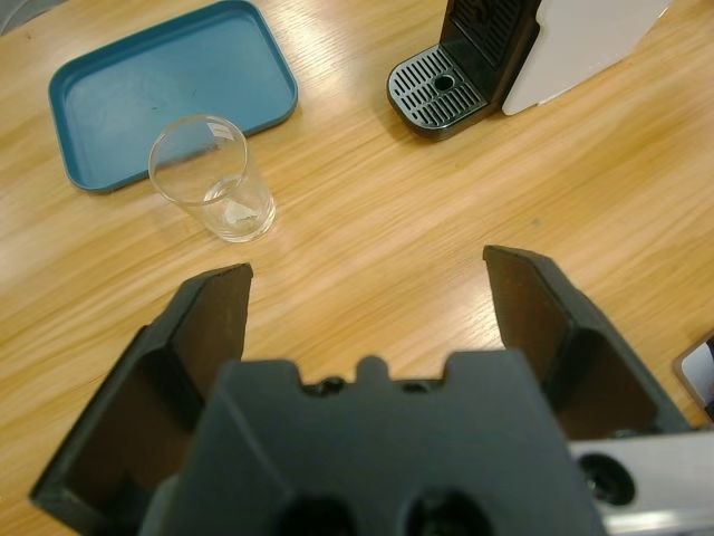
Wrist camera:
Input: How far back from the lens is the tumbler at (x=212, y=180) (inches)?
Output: 12.7 inches.
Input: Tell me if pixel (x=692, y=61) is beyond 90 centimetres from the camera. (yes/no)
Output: No.
